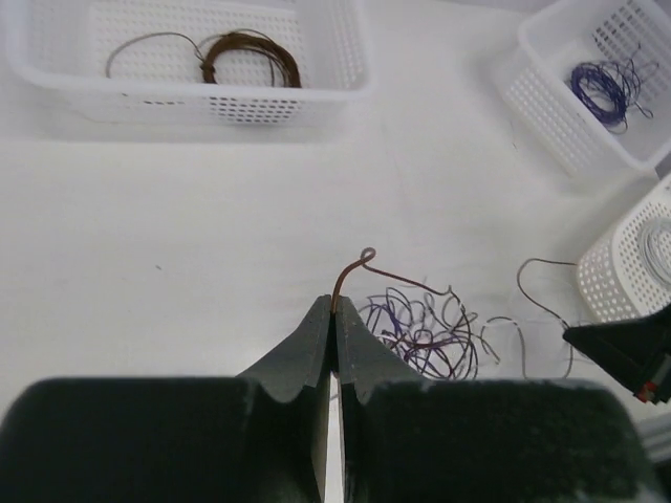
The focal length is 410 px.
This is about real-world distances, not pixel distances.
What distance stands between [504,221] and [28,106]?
590 millimetres

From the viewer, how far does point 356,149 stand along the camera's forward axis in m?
0.54

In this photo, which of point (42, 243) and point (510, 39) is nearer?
point (42, 243)

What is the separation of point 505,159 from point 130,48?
524 millimetres

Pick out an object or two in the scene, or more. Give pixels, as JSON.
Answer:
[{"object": "brown strand", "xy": [339, 283]}]

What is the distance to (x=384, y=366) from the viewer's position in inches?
3.30

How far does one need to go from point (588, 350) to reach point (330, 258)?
284mm

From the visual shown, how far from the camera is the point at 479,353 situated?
492 mm

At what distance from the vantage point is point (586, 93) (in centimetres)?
71.4

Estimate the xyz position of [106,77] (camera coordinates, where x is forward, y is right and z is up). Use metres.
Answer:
(0.465, -0.265, 0.207)

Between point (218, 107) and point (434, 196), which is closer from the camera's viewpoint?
point (218, 107)

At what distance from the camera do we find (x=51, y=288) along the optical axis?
385mm

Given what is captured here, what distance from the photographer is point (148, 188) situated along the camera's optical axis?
44.3 centimetres

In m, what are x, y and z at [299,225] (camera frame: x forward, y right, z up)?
(0.480, -0.045, 0.038)

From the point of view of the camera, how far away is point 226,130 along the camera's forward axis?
19.40 inches

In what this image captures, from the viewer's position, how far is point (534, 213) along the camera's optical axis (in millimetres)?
592

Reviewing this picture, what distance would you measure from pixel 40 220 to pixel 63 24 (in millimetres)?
211

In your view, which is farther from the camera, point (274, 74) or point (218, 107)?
point (274, 74)
